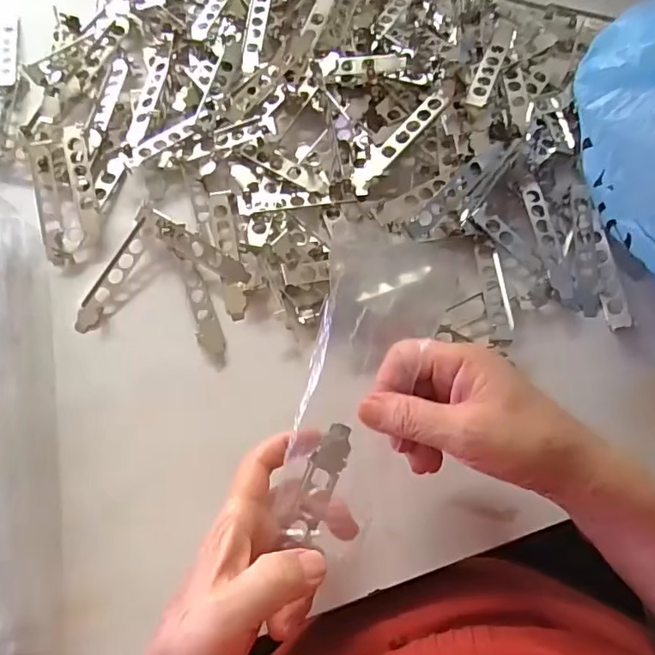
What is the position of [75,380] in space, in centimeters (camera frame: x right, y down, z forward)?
(-20.4, 4.3, 42.4)

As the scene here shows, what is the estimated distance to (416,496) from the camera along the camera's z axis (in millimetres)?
392

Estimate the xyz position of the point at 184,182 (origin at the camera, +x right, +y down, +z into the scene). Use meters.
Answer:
(-0.134, -0.135, 0.491)

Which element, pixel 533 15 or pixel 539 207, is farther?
pixel 533 15

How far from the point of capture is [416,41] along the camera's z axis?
1.681 ft

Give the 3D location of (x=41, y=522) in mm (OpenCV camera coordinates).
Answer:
(-209, 143, 385)

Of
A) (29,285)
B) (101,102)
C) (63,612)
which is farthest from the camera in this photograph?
(101,102)

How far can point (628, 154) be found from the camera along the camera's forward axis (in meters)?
0.342

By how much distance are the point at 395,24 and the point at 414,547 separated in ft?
1.618

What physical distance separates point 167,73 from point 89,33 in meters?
0.100

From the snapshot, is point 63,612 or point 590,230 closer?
point 63,612

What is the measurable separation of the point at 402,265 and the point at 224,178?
0.183m

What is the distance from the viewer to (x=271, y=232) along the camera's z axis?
45.1cm

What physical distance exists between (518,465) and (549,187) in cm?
30.0

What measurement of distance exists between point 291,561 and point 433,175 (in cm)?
34.8

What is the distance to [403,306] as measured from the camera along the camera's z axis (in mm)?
440

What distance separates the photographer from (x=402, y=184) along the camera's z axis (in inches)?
18.77

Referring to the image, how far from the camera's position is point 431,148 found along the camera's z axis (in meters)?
0.488

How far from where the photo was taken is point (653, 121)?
0.331 meters

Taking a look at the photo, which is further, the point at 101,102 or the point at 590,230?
the point at 101,102

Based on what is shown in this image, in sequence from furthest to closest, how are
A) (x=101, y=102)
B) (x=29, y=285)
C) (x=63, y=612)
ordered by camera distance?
1. (x=101, y=102)
2. (x=29, y=285)
3. (x=63, y=612)

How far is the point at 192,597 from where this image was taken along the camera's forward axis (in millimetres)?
270

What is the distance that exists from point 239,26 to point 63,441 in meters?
0.435
